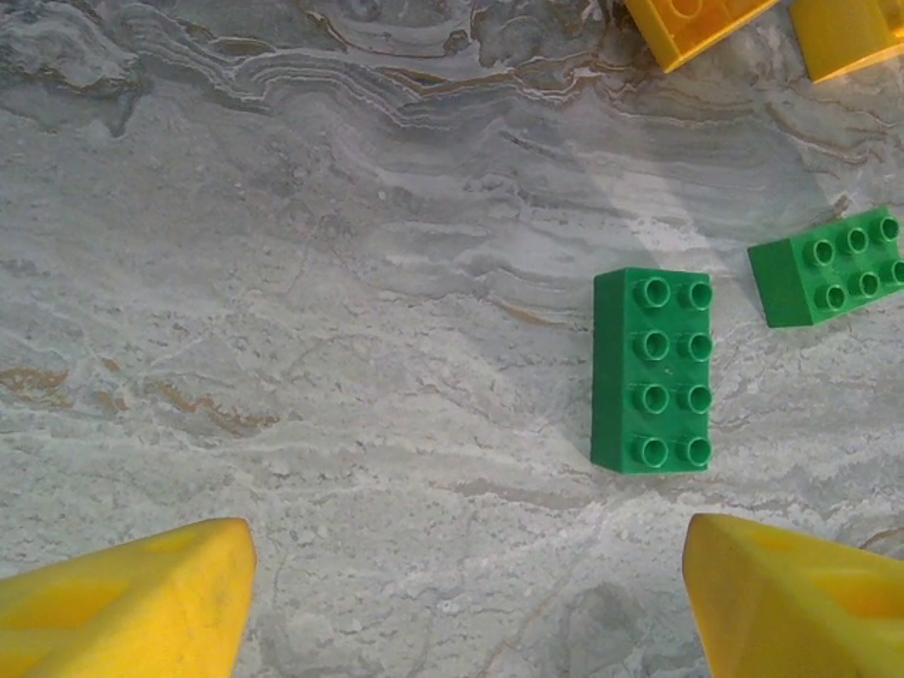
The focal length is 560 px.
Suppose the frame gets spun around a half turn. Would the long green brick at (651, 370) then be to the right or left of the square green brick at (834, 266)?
right
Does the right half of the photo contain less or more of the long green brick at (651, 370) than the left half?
more
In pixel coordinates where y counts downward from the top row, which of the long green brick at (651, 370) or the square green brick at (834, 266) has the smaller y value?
the square green brick
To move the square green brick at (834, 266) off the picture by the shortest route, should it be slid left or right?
right
